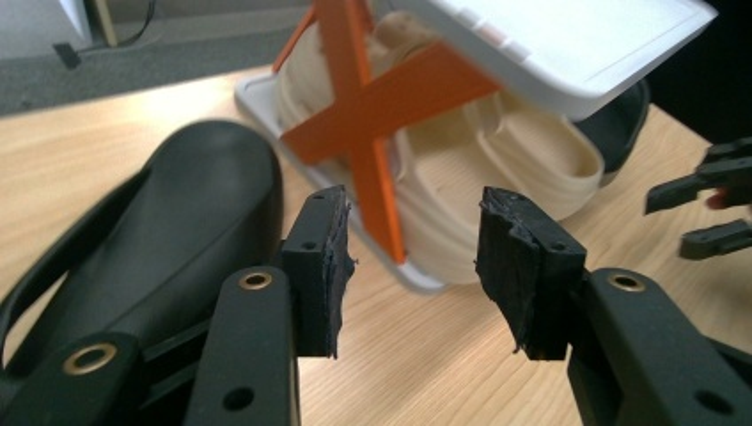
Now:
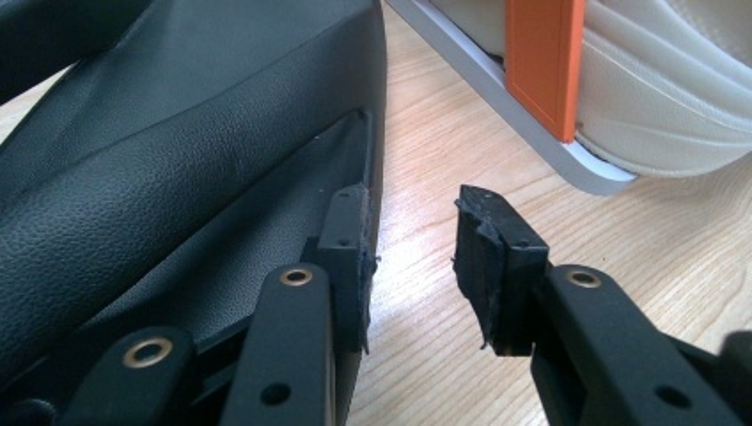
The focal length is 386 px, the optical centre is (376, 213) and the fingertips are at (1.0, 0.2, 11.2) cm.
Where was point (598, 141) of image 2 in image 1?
[419, 263]
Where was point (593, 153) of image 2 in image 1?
[417, 271]
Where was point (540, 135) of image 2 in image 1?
[385, 259]
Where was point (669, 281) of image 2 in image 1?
[466, 351]
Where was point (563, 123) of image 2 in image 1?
[395, 252]
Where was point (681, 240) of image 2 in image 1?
[477, 322]
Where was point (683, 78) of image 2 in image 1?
[448, 234]
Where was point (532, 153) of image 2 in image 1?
[382, 270]
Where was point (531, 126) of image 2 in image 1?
[380, 253]
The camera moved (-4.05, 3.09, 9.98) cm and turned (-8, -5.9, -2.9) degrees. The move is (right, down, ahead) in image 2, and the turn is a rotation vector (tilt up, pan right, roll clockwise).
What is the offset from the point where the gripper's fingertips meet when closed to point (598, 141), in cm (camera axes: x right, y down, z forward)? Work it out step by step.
In image 1: (419, 263)
Lens distortion: small
With the camera's turn undone = (419, 263) rotated by (8, 5.9, 2.9) degrees = (458, 212)
Disparity in x = 458 - 598 = -140 px
Pixels from centre = 458 - 376 = 82 px
Depth = (focal length * move right - pixels from centre * move ahead) / disparity = (386 * (-4.05) - 82 * 9.98) / (-140) = (-1563.3 - 818.36) / (-140) = -2381.66 / (-140) = 17.0 cm
Right of the camera = (x - centre x) * depth / focal length = (598 - 376) * 17.0 / 386 = 9.8 cm
Down from the camera = (y - centre y) * depth / focal length = (141 - 213) * 17.0 / 386 = -3.2 cm
From the fingertips = (right, down, depth) - fingertips = (9.8, -3.2, 17.0) - (1.0, 0.2, 11.2) = (8.8, -3.4, 5.8) cm
Is that point where the fingertips would close? no
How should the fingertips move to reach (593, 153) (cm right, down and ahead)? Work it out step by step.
In image 1: (417, 271)
Lens distortion: small
With the camera's turn undone = (417, 271) rotated by (8, 5.9, 2.9) degrees = (455, 220)
Disparity in x = 455 - 593 = -138 px
Pixels from centre = 455 - 376 = 79 px
Depth = (focal length * move right - pixels from centre * move ahead) / disparity = (386 * (-4.05) - 79 * 9.98) / (-138) = (-1563.3 - 788.42) / (-138) = -2351.72 / (-138) = 17.0 cm
Right of the camera = (x - centre x) * depth / focal length = (593 - 376) * 17.0 / 386 = 9.6 cm
Down from the camera = (y - centre y) * depth / focal length = (153 - 213) * 17.0 / 386 = -2.6 cm
From the fingertips = (right, down, depth) - fingertips = (9.6, -2.6, 17.0) - (1.0, 0.2, 11.2) = (8.6, -2.8, 5.8) cm
Is that point where the fingertips would close? no
